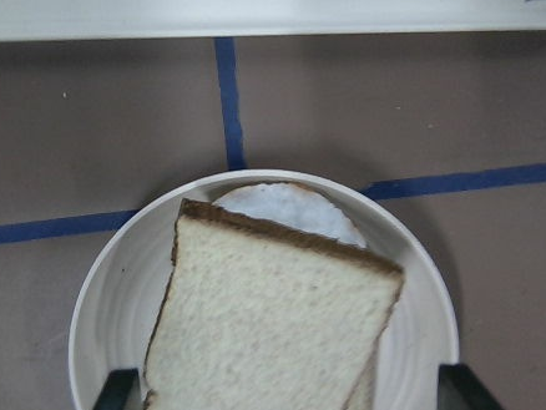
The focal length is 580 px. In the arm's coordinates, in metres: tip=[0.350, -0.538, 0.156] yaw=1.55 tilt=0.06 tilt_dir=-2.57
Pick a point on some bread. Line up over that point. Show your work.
Bread: pixel (274, 313)
Where the gripper would land: (277, 289)
Gap right in the picture ~ -0.001 m
Gap up in the picture ~ -0.013 m
Picture right, in the arm's axes = (cos(yaw), sin(yaw)) = (cos(1.55), sin(1.55)) = (0.021, 1.000)
Picture up, in the arm's axes = (-sin(yaw), cos(yaw)) = (-1.000, 0.021)
Move = gap right * picture right + gap up * picture up = -0.001 * (0.021, 1.000) + (-0.013) * (-1.000, 0.021) = (0.013, -0.001) m
Target = tip + move = (0.350, -0.538) + (0.013, -0.001) = (0.363, -0.539) m
Length of the move = sqrt(0.013**2 + (-0.001)**2) = 0.013 m
Lined up before the move (within 0.02 m)? 0.013 < 0.02, so yes
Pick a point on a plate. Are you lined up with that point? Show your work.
Plate: pixel (120, 298)
Where the gripper would land: (277, 289)
Gap right in the picture ~ -0.084 m
Gap up in the picture ~ -0.015 m
Picture right, in the arm's axes = (cos(yaw), sin(yaw)) = (cos(1.55), sin(1.55)) = (0.021, 1.000)
Picture up, in the arm's axes = (-sin(yaw), cos(yaw)) = (-1.000, 0.021)
Move = gap right * picture right + gap up * picture up = -0.084 * (0.021, 1.000) + (-0.015) * (-1.000, 0.021) = (0.013, -0.084) m
Target = tip + move = (0.350, -0.538) + (0.013, -0.084) = (0.363, -0.622) m
Length of the move = sqrt(0.013**2 + (-0.084)**2) = 0.085 m
Lined up (within 0.02 m)? 0.085 >= 0.02, so no
